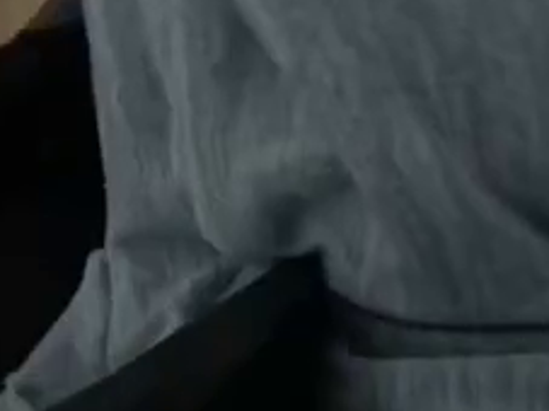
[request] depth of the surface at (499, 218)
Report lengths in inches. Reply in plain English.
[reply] From the viewpoint of this photo, the surface at (499, 218) is 3.6 in away.
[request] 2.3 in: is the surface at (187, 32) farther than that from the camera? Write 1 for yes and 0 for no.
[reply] 1
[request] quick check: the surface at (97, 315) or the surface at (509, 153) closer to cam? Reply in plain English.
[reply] Between the surface at (97, 315) and the surface at (509, 153), the one that comes first in depth is the surface at (509, 153).
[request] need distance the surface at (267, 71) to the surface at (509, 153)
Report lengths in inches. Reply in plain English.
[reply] A string stretched from the surface at (267, 71) to the surface at (509, 153) would measure 1.3 in.
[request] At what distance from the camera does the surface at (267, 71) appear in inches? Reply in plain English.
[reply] The surface at (267, 71) lies at roughly 4.1 in from the camera.
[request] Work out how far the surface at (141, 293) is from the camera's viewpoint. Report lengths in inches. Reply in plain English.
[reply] The camera sees the surface at (141, 293) at a depth of 4.7 in.
